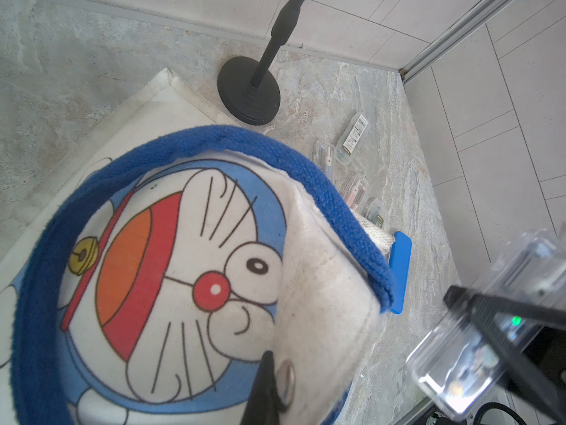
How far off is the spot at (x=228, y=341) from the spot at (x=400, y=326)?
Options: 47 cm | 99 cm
47 cm
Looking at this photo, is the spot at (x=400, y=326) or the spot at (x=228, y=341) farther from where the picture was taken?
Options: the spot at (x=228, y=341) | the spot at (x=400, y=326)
the spot at (x=400, y=326)
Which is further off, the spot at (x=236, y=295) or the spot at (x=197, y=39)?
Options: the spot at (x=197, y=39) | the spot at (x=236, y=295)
the spot at (x=197, y=39)
